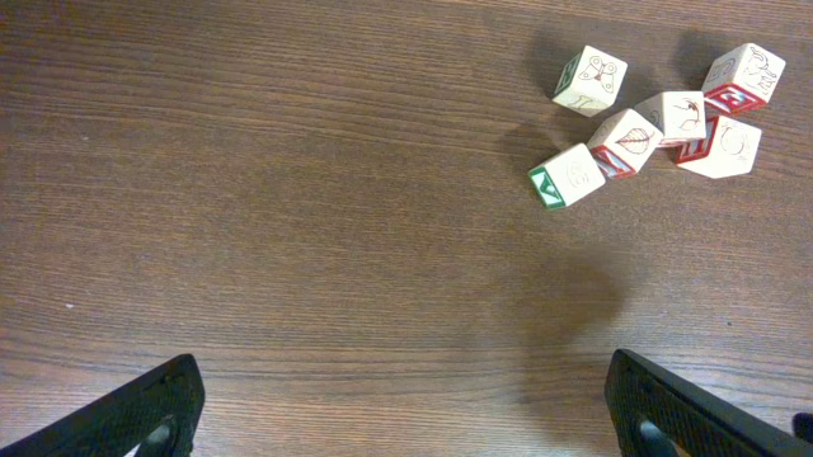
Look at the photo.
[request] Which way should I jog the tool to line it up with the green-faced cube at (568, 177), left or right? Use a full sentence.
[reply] Relative to the gripper, the green-faced cube at (568, 177) is on the right.
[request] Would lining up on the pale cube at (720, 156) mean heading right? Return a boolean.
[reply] true
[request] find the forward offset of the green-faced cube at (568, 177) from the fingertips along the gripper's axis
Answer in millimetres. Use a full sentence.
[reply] Counting only the direction the gripper points, the green-faced cube at (568, 177) is ahead of the jaw tips by 174 mm.
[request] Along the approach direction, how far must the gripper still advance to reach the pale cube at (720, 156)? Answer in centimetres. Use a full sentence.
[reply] For the fingertips to be even with the pale cube at (720, 156), the arm must advance 18.8 cm.
